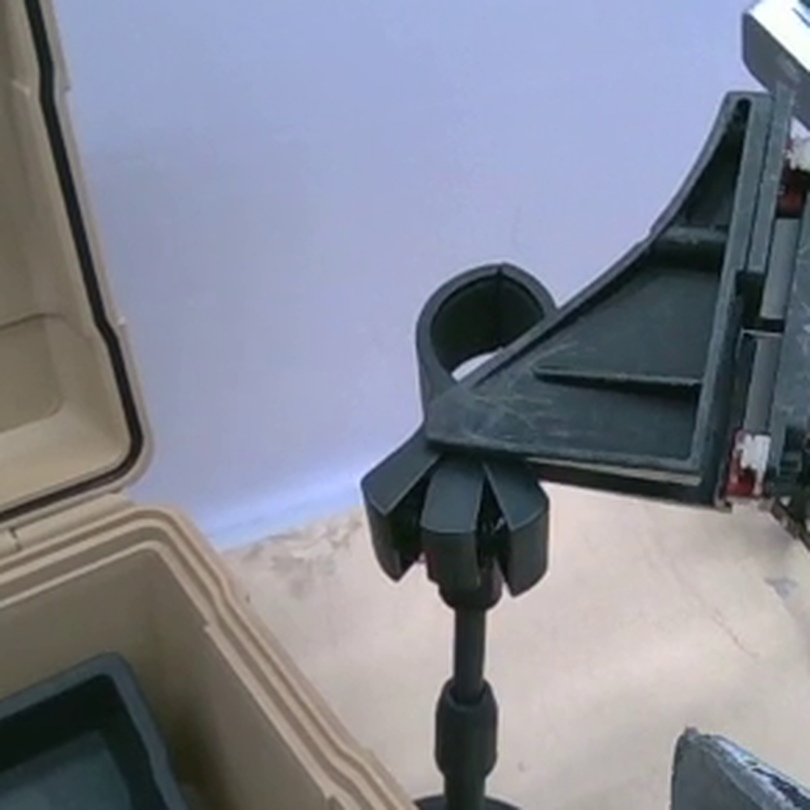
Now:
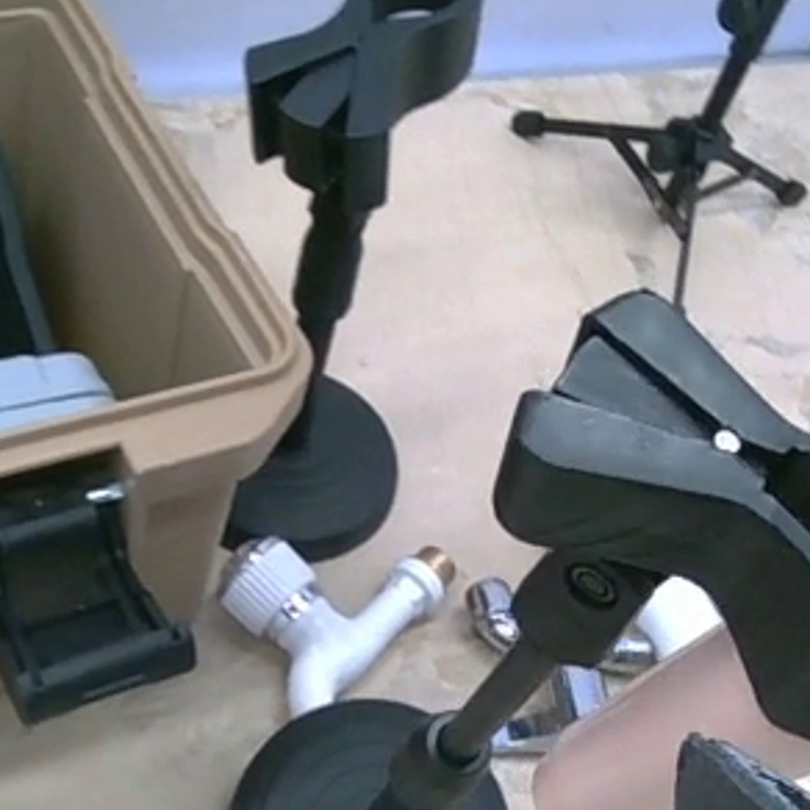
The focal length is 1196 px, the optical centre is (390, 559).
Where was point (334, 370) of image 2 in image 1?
[493, 792]
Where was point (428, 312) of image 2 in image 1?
[577, 694]
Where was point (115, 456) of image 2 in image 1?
out of view
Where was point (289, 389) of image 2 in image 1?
out of view
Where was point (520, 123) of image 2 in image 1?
hidden
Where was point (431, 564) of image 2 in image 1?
out of view
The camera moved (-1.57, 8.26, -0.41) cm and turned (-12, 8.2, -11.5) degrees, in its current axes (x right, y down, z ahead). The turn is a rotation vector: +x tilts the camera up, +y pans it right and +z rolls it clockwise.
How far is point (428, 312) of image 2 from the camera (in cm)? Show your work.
Same point in image 1: (577, 694)
Lens distortion: small
With the camera's turn undone = (577, 694) rotated by (12, -8.2, 11.5) degrees = (399, 461)
Shift in y = 461 - 312 = 149 px
Pixels from centre = 461 - 559 = -98 px
Depth = (focal length * move down - pixels from centre * move ahead) / shift = (1196 * 8.26 - (-98) * (-0.41)) / 149 = (9878.96 - 40.18) / 149 = 9838.78 / 149 = 66.0 cm
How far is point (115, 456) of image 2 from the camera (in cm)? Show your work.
Same point in image 1: out of view, so can't triangulate
Depth ~ 34.6 cm
